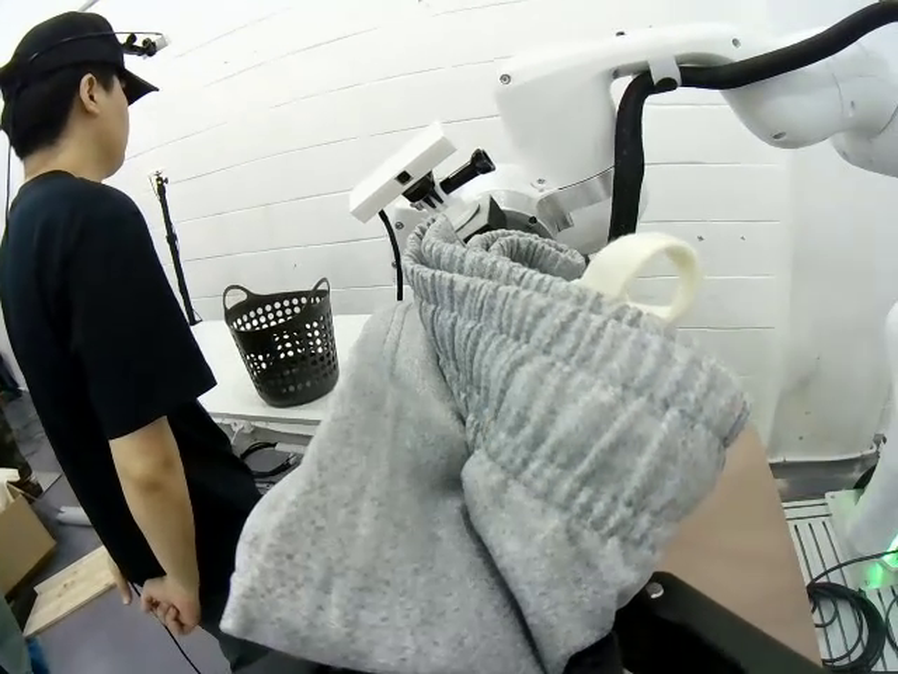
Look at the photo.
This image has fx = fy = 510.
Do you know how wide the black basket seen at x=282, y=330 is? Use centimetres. 19.8cm
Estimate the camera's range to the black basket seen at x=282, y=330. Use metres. 0.944m
